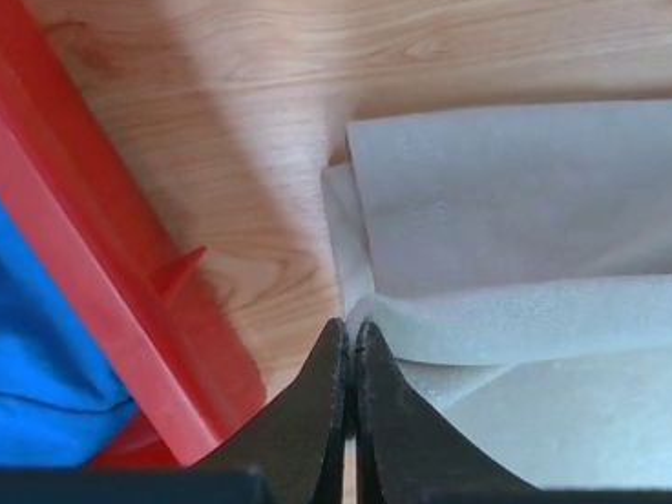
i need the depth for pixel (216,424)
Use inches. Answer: 6.6 in
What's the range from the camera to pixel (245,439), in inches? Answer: 3.5 in
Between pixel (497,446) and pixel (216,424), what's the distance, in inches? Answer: 4.8 in
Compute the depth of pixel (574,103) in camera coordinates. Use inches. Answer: 8.2 in
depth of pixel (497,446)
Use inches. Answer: 9.8 in
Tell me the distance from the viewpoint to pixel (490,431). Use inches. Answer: 9.7 in
